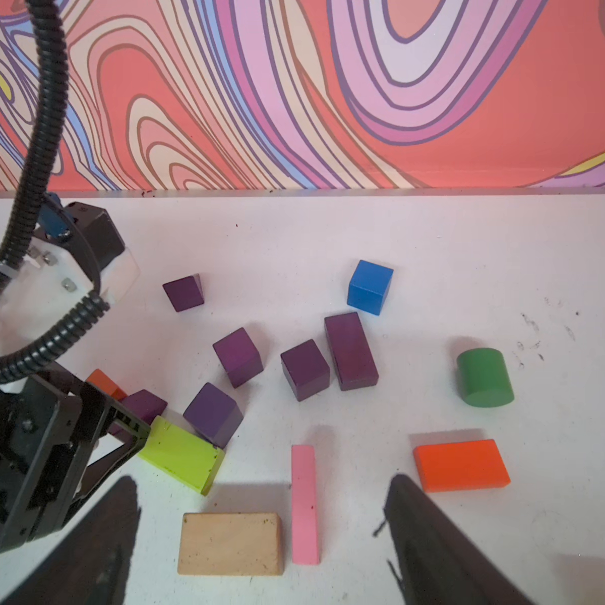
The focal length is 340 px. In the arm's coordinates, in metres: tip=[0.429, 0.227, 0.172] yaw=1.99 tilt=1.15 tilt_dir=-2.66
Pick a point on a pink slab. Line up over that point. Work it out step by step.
Pink slab: at (303, 502)
Where the gripper would land: (293, 549)
Error right in the image ≈ 0.008 m
Error up in the image ≈ 0.023 m
Image right, in the arm's axes = (cos(yaw), sin(yaw)) = (cos(1.99), sin(1.99)) = (-0.407, 0.913)
Image up, in the arm's axes = (-sin(yaw), cos(yaw)) = (-0.913, -0.407)
Move = error right × image right + error up × image up = 0.008 × (-0.407, 0.913) + 0.023 × (-0.913, -0.407) = (-0.024, -0.002) m
New position = tip + move = (0.429, 0.227) + (-0.024, -0.002) = (0.405, 0.225) m
Distance to move = √((-0.024)² + (-0.002)²) = 0.024 m
Lined up before the move (within 0.02 m)? 0.024 ≥ 0.02, so no
